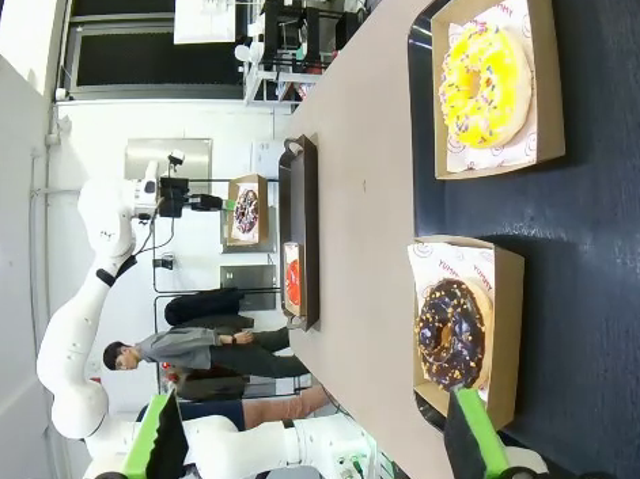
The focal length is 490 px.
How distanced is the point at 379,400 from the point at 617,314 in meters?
0.434

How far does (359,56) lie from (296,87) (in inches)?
121.14

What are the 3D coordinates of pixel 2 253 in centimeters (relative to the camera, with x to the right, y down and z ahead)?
(-223.6, 7.2, 297.3)

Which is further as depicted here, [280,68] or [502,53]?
[280,68]

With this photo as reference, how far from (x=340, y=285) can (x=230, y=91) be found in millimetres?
3928

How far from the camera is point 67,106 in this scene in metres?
3.991

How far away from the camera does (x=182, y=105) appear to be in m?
4.230

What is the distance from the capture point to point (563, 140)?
0.290 meters

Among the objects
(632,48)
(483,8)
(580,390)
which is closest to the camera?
(632,48)

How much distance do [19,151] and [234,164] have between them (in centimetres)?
186.0

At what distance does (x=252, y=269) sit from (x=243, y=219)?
327.2cm

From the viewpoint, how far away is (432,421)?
42.3 cm

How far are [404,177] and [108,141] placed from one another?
4.124 meters

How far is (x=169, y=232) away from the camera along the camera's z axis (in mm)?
4165

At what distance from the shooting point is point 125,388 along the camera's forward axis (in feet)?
13.036

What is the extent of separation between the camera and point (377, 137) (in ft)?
2.081

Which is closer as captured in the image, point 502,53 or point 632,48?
point 632,48

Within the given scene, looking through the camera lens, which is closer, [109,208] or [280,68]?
[109,208]

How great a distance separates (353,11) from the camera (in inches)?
119.06

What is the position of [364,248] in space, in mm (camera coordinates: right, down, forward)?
(63, 13, 690)

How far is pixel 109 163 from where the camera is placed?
4.076 meters

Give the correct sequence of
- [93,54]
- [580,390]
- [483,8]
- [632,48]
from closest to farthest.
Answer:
[632,48] < [580,390] < [483,8] < [93,54]

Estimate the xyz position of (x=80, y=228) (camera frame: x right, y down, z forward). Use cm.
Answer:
(-210.0, -11.3, 399.3)
